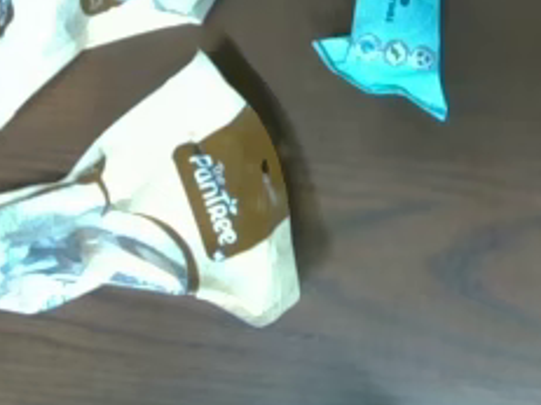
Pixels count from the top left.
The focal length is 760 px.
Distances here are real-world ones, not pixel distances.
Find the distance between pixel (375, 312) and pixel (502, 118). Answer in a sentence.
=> The segment joining pixel (375, 312) and pixel (502, 118) has a length of 13 cm.
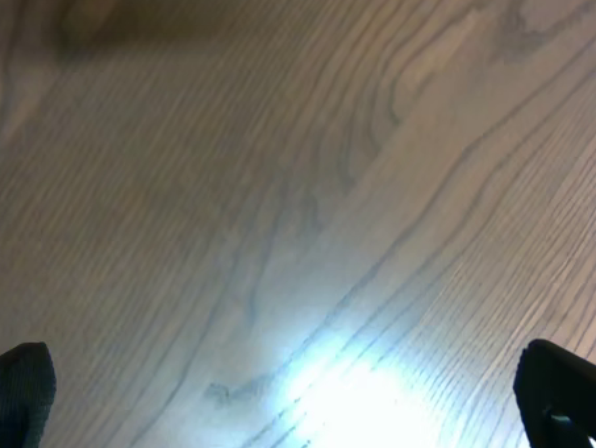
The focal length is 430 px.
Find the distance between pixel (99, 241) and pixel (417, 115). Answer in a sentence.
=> The segment joining pixel (99, 241) and pixel (417, 115) has a length of 22 cm.
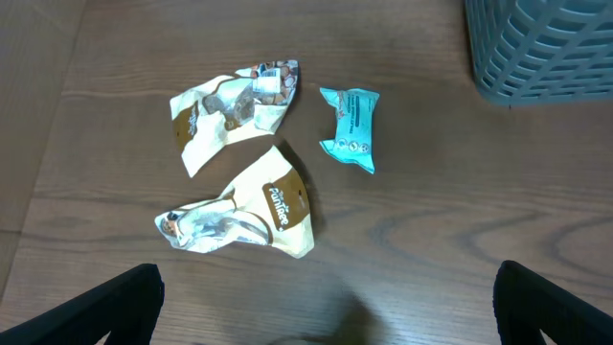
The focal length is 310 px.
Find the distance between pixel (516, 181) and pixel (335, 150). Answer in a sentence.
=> The segment joining pixel (516, 181) and pixel (335, 150) has a length of 24 cm.
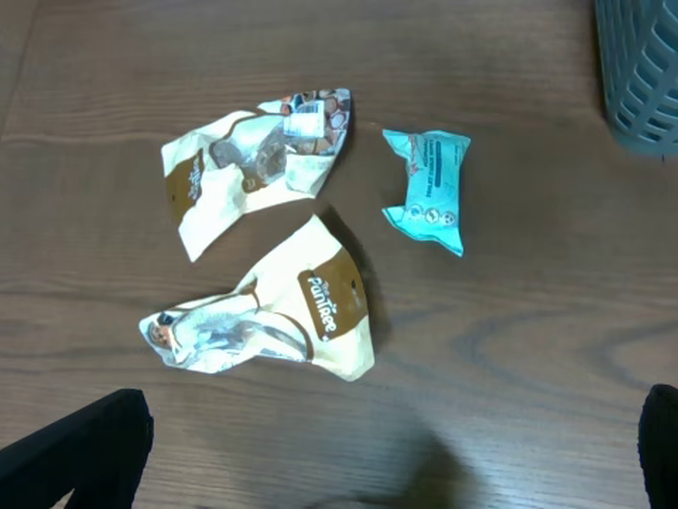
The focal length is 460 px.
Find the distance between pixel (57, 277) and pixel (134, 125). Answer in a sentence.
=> The segment joining pixel (57, 277) and pixel (134, 125) has a length of 20 cm.
